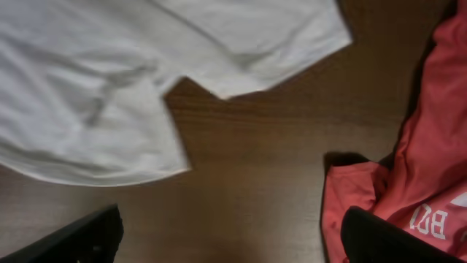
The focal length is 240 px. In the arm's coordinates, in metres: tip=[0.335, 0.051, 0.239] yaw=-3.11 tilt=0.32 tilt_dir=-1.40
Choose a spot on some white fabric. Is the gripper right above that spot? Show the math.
White fabric: at (96, 55)
Going straight down, the gripper lands at: (240, 136)
Error right in the picture ≈ -0.211 m
Error up in the picture ≈ 0.118 m
Picture right, in the arm's axes = (cos(yaw), sin(yaw)) = (cos(-3.11), sin(-3.11)) = (-1.000, -0.032)
Picture up, in the arm's axes = (-sin(yaw), cos(yaw)) = (0.032, -1.000)
Move = error right × picture right + error up × picture up = -0.211 × (-1.000, -0.032) + 0.118 × (0.032, -1.000) = (0.215, -0.111) m
New position = tip + move = (0.335, 0.051) + (0.215, -0.111) = (0.550, -0.060) m
Length of the move = √(0.215² + (-0.111)²) = 0.242 m
Lined up (within 0.02 m)? 0.242 ≥ 0.02, so no
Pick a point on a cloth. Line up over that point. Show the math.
Cloth: at (414, 194)
Going straight down, the gripper lands at: (240, 136)
Error right in the picture ≈ 0.236 m
Error up in the picture ≈ -0.074 m
Picture right, in the arm's axes = (cos(yaw), sin(yaw)) = (cos(-3.11), sin(-3.11)) = (-1.000, -0.032)
Picture up, in the arm's axes = (-sin(yaw), cos(yaw)) = (0.032, -1.000)
Move = error right × picture right + error up × picture up = 0.236 × (-1.000, -0.032) + (-0.074) × (0.032, -1.000) = (-0.238, 0.066) m
New position = tip + move = (0.335, 0.051) + (-0.238, 0.066) = (0.097, 0.117) m
Length of the move = √((-0.238)² + 0.066²) = 0.247 m
Lined up before moving (within 0.02 m)? 0.247 ≥ 0.02, so no
